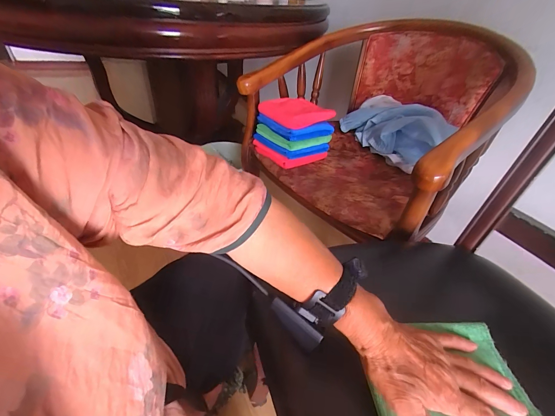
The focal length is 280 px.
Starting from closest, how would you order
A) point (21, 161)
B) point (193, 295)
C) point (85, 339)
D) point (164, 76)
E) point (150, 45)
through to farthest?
1. point (21, 161)
2. point (85, 339)
3. point (193, 295)
4. point (150, 45)
5. point (164, 76)

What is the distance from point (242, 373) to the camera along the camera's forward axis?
70.5 cm

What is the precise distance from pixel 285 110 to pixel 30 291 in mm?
737

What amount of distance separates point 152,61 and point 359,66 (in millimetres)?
928

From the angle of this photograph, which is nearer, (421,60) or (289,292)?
(289,292)

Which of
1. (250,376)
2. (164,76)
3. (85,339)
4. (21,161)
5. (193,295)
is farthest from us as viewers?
(164,76)

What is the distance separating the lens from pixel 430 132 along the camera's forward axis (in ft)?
2.455

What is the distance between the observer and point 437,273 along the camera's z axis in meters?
0.559

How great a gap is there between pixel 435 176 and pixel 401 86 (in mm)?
599

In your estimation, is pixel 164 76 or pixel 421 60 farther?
pixel 164 76

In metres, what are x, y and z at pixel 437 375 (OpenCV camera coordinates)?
(0.153, 0.160, 0.265)

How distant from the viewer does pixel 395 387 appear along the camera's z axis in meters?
0.259

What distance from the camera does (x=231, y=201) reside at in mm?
264

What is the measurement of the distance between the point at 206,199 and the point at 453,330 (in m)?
0.336

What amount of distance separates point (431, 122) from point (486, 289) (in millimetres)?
473

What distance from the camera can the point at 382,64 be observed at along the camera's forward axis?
949mm

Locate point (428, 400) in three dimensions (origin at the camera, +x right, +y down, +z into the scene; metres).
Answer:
(0.139, 0.177, 0.255)

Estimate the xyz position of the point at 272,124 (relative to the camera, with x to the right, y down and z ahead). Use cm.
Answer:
(-1.3, -24.5, 81.2)

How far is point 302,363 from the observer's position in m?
0.355

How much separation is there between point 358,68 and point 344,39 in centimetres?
10.9

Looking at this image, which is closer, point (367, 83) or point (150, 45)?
point (150, 45)

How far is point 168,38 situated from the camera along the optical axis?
31.83 inches

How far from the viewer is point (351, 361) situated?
0.332 meters
